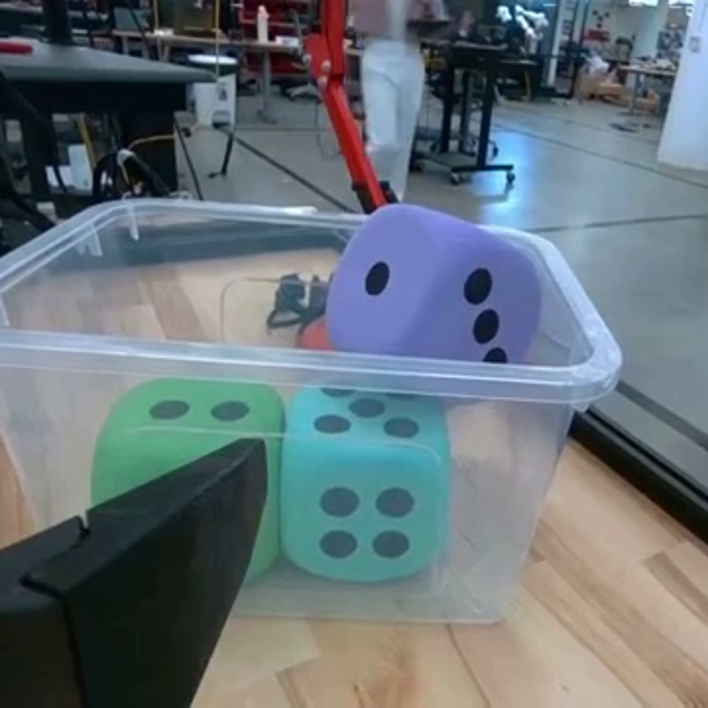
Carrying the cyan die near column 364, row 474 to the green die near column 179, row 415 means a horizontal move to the left in the frame.
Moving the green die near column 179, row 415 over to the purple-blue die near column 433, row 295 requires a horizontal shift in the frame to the right.
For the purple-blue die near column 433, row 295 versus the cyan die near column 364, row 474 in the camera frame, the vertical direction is up.
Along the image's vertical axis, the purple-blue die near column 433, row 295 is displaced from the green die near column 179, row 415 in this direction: up.
